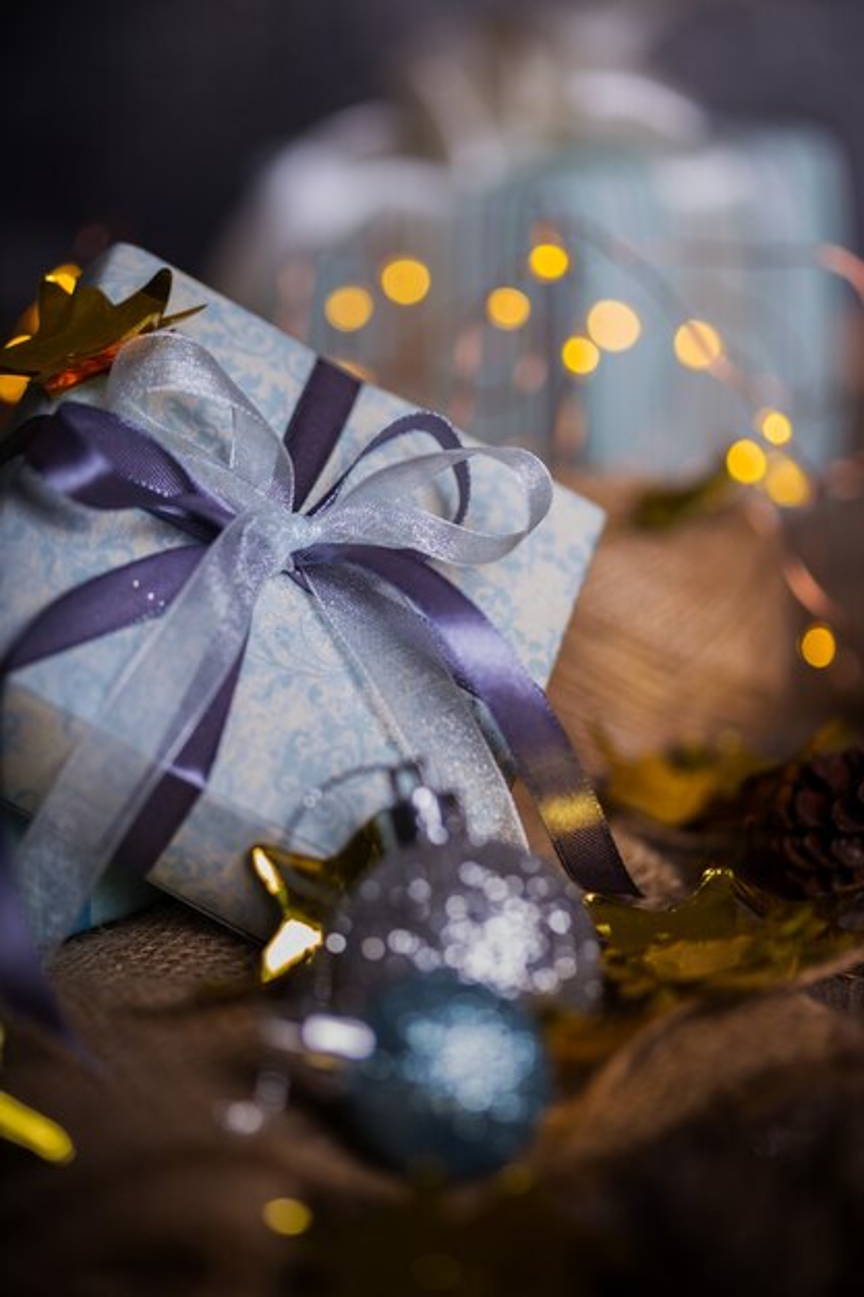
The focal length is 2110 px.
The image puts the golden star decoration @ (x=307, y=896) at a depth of 34.1 centimetres.
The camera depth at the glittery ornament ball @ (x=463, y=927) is 30.4 centimetres.
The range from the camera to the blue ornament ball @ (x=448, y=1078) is 28.6 centimetres.
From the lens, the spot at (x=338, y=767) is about 34.9 centimetres away.
